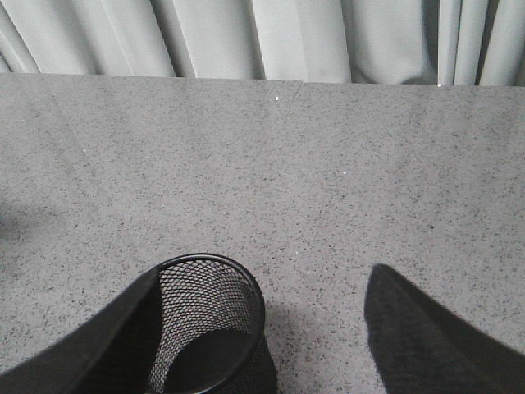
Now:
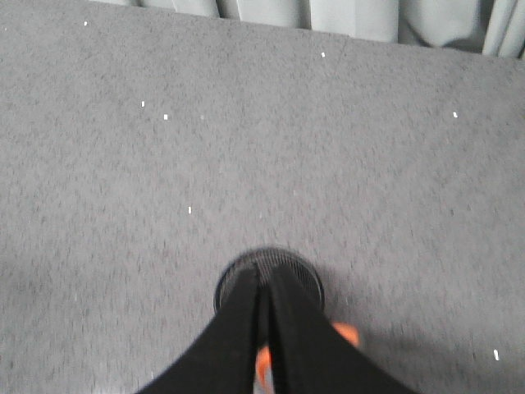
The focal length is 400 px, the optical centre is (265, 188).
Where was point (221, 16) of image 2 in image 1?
[177, 76]
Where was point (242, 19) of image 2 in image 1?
[197, 76]
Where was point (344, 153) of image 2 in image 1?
[303, 178]
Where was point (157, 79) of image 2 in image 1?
[104, 128]
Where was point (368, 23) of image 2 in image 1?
[320, 65]
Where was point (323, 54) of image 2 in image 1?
[277, 96]
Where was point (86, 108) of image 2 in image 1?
[22, 159]
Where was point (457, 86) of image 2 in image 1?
[416, 111]
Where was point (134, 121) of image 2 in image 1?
[72, 167]
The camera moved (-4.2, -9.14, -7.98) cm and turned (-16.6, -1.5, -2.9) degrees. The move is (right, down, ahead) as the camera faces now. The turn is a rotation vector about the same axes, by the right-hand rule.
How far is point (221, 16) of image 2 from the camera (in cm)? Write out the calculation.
In image 1: (177, 76)
Lens distortion: small
Corrected for the turn = (177, 76) rotated by (16.6, 1.5, 2.9) degrees = (186, -68)
Disparity in y = -68 - 16 = -84 px
Pixels from centre = -68 - 188 = -256 px
Depth = (focal length · move down - pixels from centre · move ahead) / disparity = (400 · (-9.14) - (-256) · (-7.98)) / (-84) = (-3656 - 2042.88) / (-84) = -5698.88 / (-84) = 67.8 cm
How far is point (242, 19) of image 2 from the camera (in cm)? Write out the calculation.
In image 1: (197, 76)
Lens distortion: small
Corrected for the turn = (197, 76) rotated by (16.6, 1.5, 2.9) degrees = (209, -67)
Disparity in y = -67 - 19 = -86 px
Pixels from centre = -67 - 188 = -255 px
Depth = (focal length · move down - pixels from centre · move ahead) / disparity = (400 · (-9.14) - (-255) · (-7.98)) / (-86) = (-3656 - 2034.9) / (-86) = -5690.9 / (-86) = 66.2 cm
